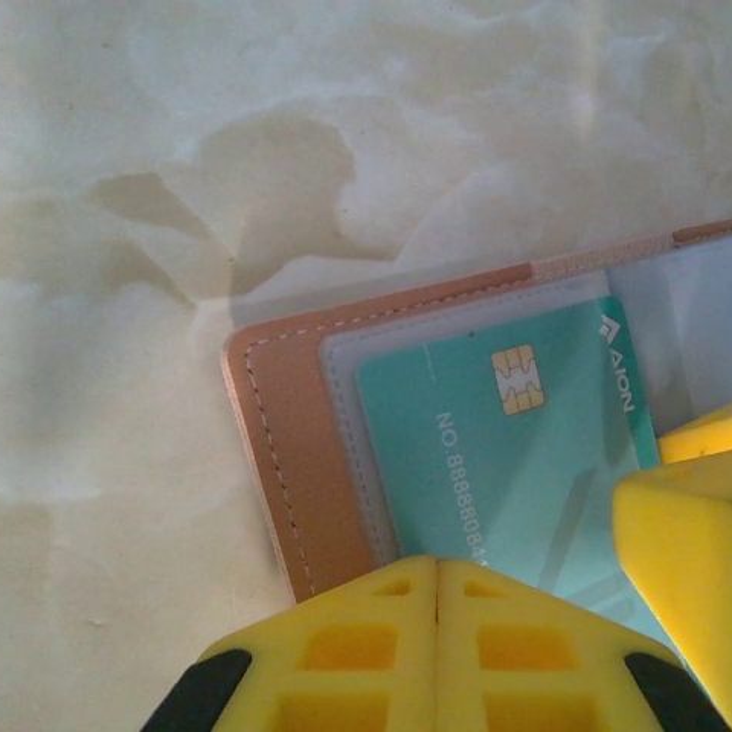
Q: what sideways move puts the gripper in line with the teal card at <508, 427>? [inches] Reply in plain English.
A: The left/right displacement of the teal card at <508, 427> relative to the tool tip is 0.5 inches to the right.
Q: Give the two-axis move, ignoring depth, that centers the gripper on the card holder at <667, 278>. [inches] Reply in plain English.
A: Aiming the tool tip at the card holder at <667, 278> without moving forward requires 1.9 inches to the right and 1.3 inches up.
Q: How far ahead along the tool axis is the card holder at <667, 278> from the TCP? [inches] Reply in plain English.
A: The axial distance from the jaws to the card holder at <667, 278> is 2.1 inches.
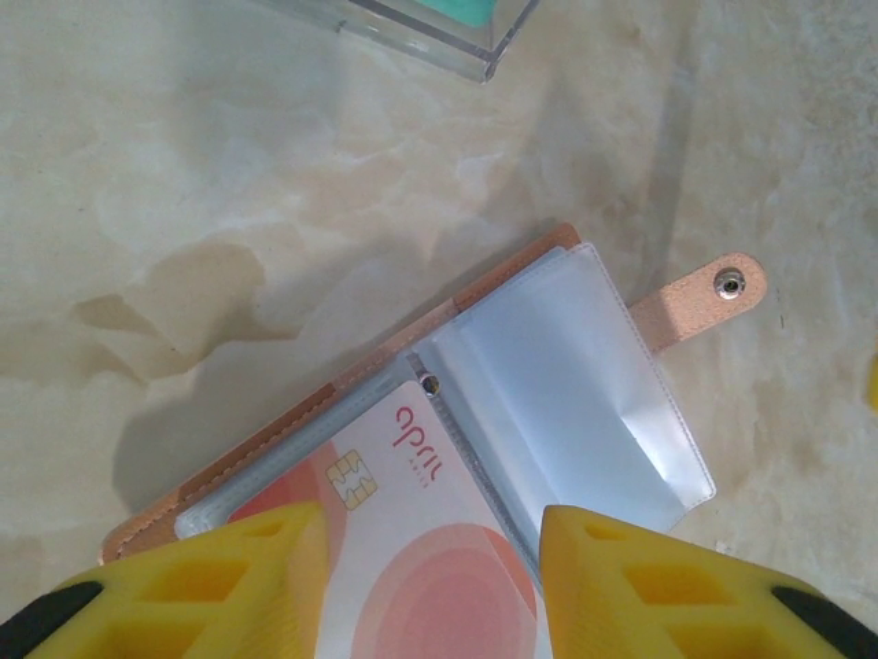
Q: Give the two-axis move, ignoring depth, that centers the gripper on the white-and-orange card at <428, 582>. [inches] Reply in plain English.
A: Aiming the tool tip at the white-and-orange card at <428, 582> without moving forward requires 0.0 inches to the left and 1.5 inches down.
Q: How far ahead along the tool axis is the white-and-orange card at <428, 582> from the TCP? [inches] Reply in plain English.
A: The axial distance from the jaws to the white-and-orange card at <428, 582> is 0.8 inches.
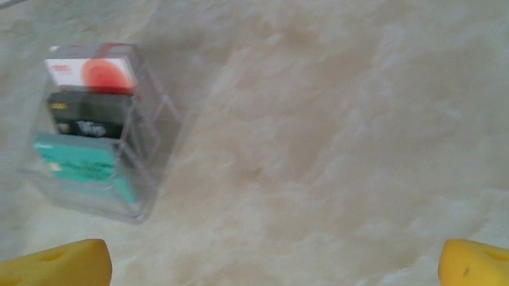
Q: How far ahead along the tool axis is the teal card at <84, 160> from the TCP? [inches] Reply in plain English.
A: The axial distance from the jaws to the teal card at <84, 160> is 6.1 inches.
